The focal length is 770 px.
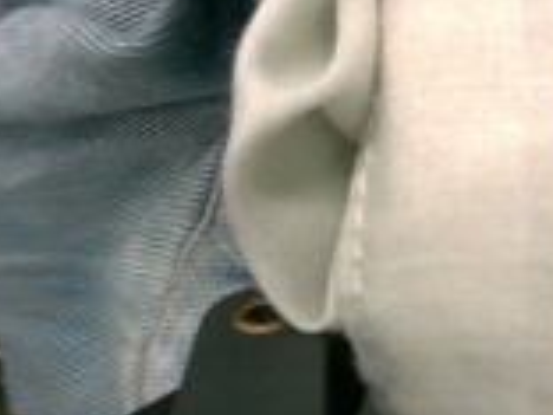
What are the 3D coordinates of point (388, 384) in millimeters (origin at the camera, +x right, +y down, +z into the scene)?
(11, 17, 74)

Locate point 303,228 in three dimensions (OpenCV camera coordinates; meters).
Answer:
(0.003, 0.002, 0.083)

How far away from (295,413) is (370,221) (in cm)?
1.8

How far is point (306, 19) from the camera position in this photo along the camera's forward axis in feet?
0.268

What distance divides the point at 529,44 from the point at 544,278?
22 millimetres

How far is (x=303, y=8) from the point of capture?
0.081m

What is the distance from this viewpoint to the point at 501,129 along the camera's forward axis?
0.067 metres

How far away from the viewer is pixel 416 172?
2.77 inches

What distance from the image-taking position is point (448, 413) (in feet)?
0.230

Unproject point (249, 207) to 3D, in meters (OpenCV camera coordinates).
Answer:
(-0.002, 0.000, 0.085)

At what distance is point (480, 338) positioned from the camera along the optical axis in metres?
0.067

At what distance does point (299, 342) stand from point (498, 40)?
0.036m

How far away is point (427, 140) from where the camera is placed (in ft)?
0.230

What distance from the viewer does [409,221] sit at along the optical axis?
71 millimetres

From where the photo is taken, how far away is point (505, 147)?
0.067m
